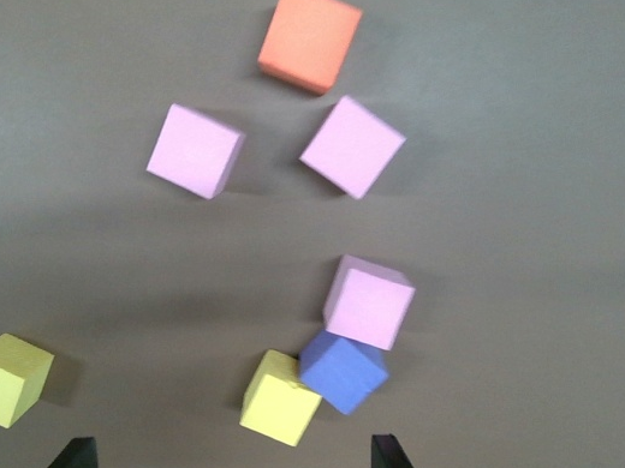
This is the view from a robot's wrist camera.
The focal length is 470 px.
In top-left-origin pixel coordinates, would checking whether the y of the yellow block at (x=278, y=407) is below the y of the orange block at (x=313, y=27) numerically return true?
no

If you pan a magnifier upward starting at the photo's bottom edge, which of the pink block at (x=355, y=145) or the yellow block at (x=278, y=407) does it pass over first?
the yellow block

